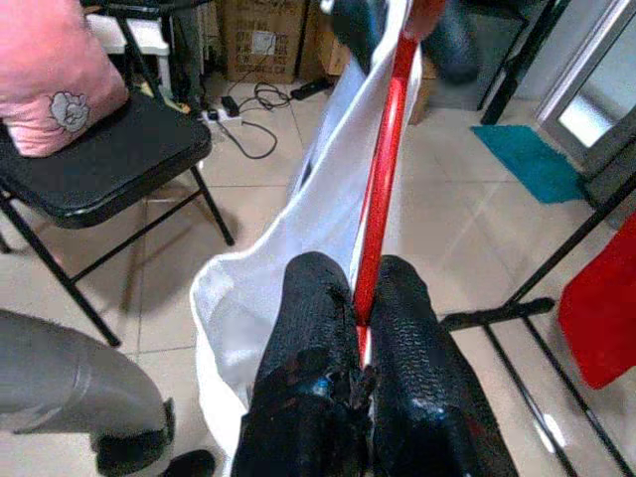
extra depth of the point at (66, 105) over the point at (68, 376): 17 inches.
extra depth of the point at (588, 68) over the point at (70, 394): 53 inches.
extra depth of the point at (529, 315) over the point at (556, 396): 6 inches.
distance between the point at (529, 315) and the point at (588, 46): 51 inches.
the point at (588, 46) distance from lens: 68 inches.
